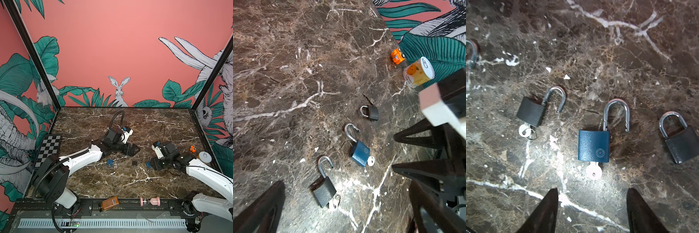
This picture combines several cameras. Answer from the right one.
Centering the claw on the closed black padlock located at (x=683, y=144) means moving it 9.8 centimeters to the right and 0.6 centimeters up.
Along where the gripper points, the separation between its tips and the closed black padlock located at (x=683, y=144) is 4.8 centimeters.
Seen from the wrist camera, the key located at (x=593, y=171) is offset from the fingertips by 0.5 centimeters to the right.
